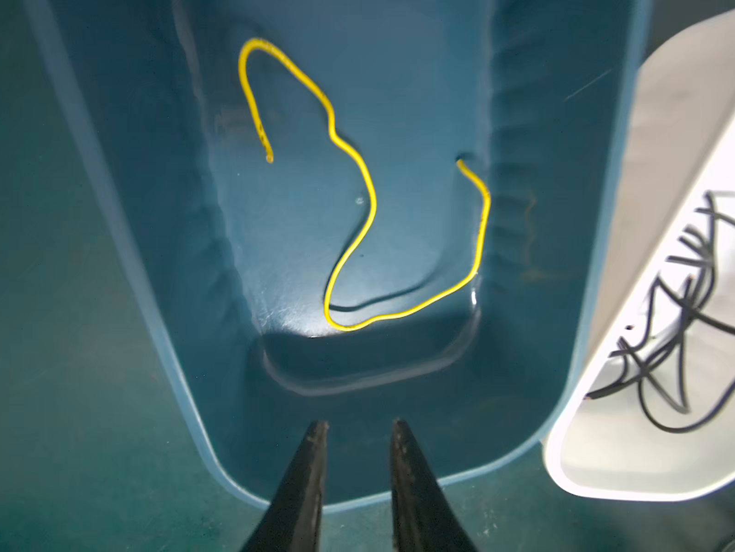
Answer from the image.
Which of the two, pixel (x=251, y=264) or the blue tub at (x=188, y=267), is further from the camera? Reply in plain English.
Given pixel (x=251, y=264) and the blue tub at (x=188, y=267), the farther one from the lens is pixel (x=251, y=264).

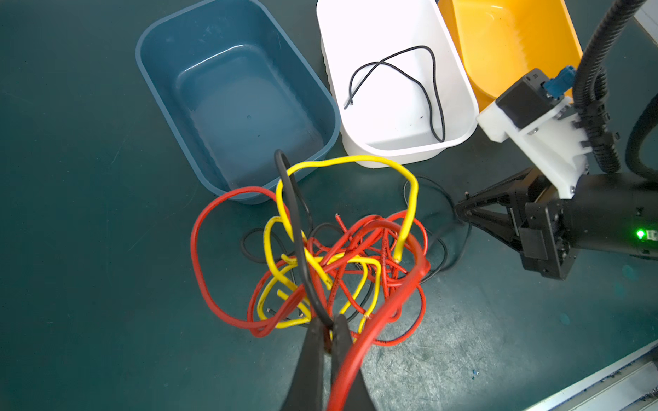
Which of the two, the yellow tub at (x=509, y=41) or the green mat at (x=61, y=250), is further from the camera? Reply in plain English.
Given the yellow tub at (x=509, y=41) and the green mat at (x=61, y=250), the farther one from the lens is the yellow tub.

